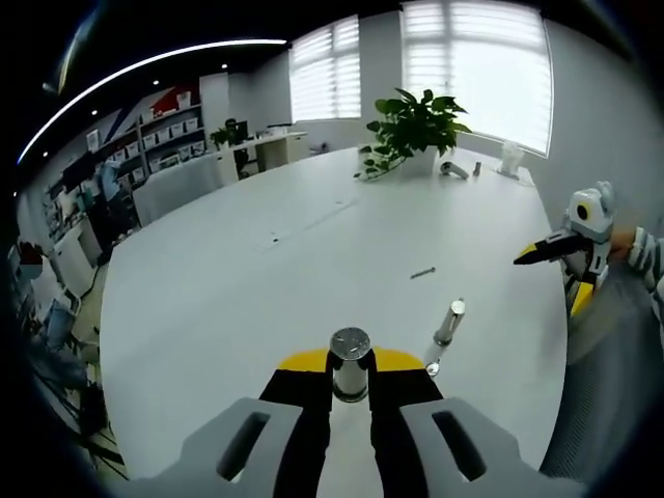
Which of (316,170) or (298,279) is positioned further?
(316,170)

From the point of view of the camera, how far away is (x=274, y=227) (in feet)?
1.651

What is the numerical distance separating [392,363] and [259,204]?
2.121 ft

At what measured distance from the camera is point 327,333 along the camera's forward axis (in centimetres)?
27.3

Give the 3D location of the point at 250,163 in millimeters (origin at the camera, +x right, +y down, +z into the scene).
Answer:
(-1930, -1814, 3853)

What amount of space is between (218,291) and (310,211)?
0.320 metres

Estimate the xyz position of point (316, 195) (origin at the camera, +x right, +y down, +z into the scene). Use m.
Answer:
(-0.091, -0.178, 0.654)

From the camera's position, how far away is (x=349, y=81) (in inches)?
98.18

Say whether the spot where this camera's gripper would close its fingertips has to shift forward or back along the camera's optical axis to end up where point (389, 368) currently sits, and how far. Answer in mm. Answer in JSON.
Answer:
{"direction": "back", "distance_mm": 31}

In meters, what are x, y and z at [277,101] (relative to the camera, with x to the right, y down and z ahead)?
(-1.448, -3.198, 3.632)

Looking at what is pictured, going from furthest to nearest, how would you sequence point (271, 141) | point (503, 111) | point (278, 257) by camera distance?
point (271, 141) > point (503, 111) > point (278, 257)

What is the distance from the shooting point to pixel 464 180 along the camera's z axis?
2.638ft

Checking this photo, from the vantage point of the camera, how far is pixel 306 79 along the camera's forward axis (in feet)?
9.608

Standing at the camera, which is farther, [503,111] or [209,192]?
[503,111]

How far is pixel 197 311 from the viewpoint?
29.6 cm

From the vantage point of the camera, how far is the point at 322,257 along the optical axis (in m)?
0.404

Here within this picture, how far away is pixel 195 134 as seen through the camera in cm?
339.6

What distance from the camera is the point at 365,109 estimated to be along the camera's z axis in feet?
8.258

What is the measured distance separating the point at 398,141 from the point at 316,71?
336.5 centimetres

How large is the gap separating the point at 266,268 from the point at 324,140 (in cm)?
351.9

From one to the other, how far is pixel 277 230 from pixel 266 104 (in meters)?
5.045

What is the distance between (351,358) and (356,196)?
0.585m

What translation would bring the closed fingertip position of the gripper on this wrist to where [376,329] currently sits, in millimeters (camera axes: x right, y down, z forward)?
(35, 41, 160)

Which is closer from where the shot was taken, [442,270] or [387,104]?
[442,270]

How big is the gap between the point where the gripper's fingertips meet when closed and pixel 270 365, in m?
0.171

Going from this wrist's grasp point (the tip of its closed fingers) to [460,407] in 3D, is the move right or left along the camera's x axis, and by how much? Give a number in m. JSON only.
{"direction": "right", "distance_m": 0.034}

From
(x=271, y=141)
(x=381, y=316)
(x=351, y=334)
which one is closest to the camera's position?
(x=351, y=334)
